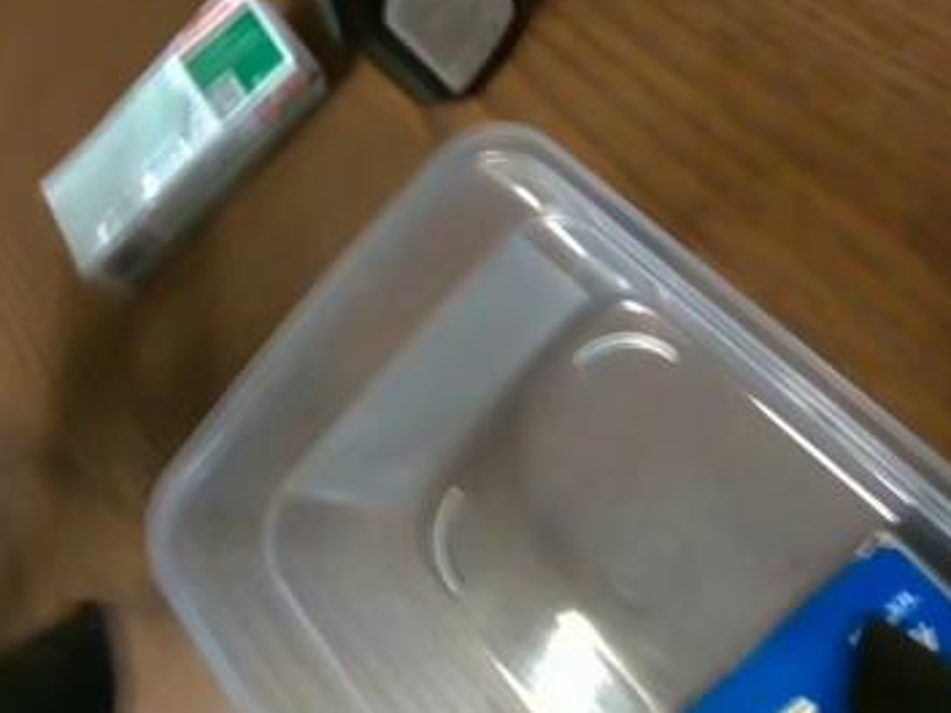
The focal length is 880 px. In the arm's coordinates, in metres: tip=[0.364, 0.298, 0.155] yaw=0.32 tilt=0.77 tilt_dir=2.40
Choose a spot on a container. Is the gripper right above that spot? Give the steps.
Container: at (530, 471)
Spot straight below the gripper: (734, 608)
Error right in the image ≈ -0.059 m
Error up in the image ≈ 0.039 m
Image right, in the arm's axes = (cos(yaw), sin(yaw)) = (cos(0.32), sin(0.32)) = (0.949, 0.315)
Image up, in the arm's axes = (-sin(yaw), cos(yaw)) = (-0.315, 0.949)
Move = error right * image right + error up * image up = -0.059 * (0.949, 0.315) + 0.039 * (-0.315, 0.949) = (-0.068, 0.018) m
Goal = tip + move = (0.364, 0.298) + (-0.068, 0.018) = (0.296, 0.316) m
Length of the move = sqrt((-0.068)^2 + 0.018^2) = 0.070 m
Lined up (within 0.02 m)? 0.070 >= 0.02, so no
